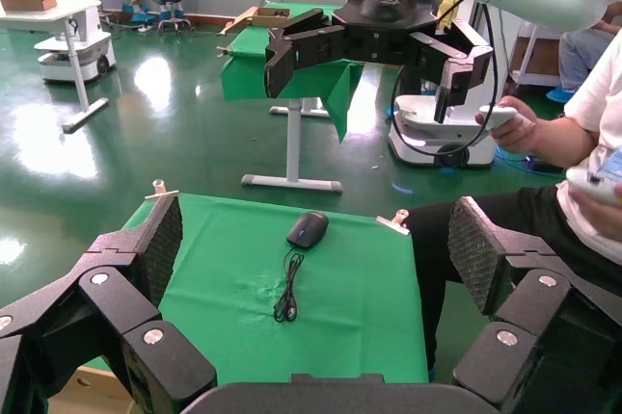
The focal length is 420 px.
Let's figure out how wide the mouse is. Tell me briefly.
6.1 cm wide.

Please tell me the depth of the mouse as seen from the camera. Tell me briefly.
Around 82.5 cm.

